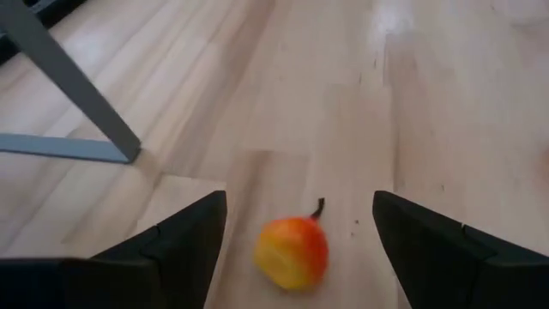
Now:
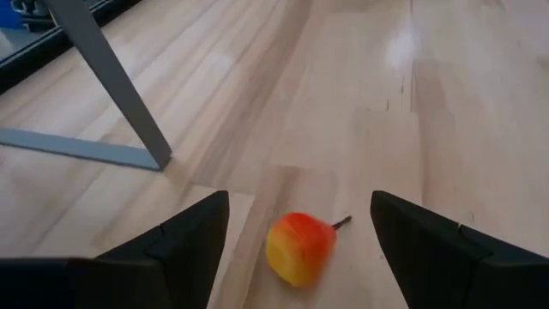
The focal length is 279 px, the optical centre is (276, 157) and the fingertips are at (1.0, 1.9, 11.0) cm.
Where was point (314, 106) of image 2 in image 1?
[286, 85]
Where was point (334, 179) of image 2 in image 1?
[305, 161]
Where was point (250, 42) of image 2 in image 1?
[222, 21]
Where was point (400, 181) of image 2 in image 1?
[371, 159]
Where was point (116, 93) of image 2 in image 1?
[70, 88]
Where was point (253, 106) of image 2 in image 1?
[224, 90]
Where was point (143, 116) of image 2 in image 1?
[102, 108]
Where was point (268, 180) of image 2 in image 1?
[239, 165]
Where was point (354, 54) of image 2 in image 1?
[328, 29]
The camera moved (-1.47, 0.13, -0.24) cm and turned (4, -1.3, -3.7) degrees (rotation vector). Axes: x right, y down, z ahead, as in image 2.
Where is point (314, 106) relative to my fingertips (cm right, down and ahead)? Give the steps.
Match in image 1: (286, 85)
Lens distortion: small
Without the rotation = (286, 85) rotated by (-4, 1.3, 3.7) degrees = (296, 106)
Shift in x = 296 - 314 = -18 px
Pixels from centre = 296 - 276 = 20 px
Depth = (focal length * move right - pixels from centre * move ahead) / shift = (279 * (-1.47) - 20 * (-0.24)) / (-18) = (-410.13 - (-4.8)) / (-18) = -405.33 / (-18) = 22.5 cm
Right of the camera = (x - centre x) * depth / focal length = (314 - 276) * 22.5 / 279 = 3.1 cm
Down from the camera = (y - centre y) * depth / focal length = (106 - 157) * 22.5 / 279 = -4.1 cm
From the fingertips = (right, down, depth) - fingertips = (3.1, -4.1, 22.5) - (1.0, 1.9, 11.0) = (2.1, -6.0, 11.5) cm
Would closing now pinch that exact spot? no
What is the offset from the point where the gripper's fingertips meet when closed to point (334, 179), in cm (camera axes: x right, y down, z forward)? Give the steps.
Match in image 1: (305, 161)
Lens distortion: small
Without the rotation = (305, 161) rotated by (-4, 1.3, 3.7) degrees = (311, 183)
Shift in x = 311 - 334 = -23 px
Pixels from centre = 311 - 276 = 35 px
Depth = (focal length * move right - pixels from centre * move ahead) / shift = (279 * (-1.47) - 35 * (-0.24)) / (-23) = (-410.13 - (-8.4)) / (-23) = -401.73 / (-23) = 17.5 cm
Right of the camera = (x - centre x) * depth / focal length = (334 - 276) * 17.5 / 279 = 3.6 cm
Down from the camera = (y - centre y) * depth / focal length = (179 - 157) * 17.5 / 279 = 1.4 cm
From the fingertips = (right, down, depth) - fingertips = (3.6, 1.4, 17.5) - (1.0, 1.9, 11.0) = (2.6, -0.5, 6.5) cm
Would closing now pinch that exact spot? no
